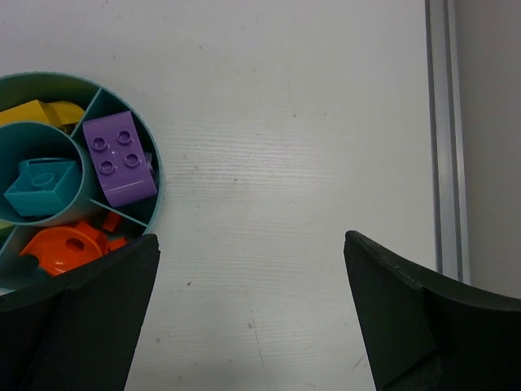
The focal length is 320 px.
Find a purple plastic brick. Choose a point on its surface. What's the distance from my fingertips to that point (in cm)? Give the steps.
Where the fingertips would meet: pixel (250, 239), depth ≈ 14.9 cm
Purple plastic brick: pixel (125, 178), depth ≈ 20.9 cm
Ahead = object depth − fingertip depth = 20.9 − 14.9 = 6.0 cm
Right of the fingertips ≈ -8.4 cm
Down from the fingertips ≈ -3.2 cm
Total distance = √(ahead² + right² + down²) = √(6.0² + (-8.4)² + (-3.2)²) = 10.8 cm
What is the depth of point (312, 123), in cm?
36.0
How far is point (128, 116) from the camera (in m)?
0.217
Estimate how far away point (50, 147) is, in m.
0.219
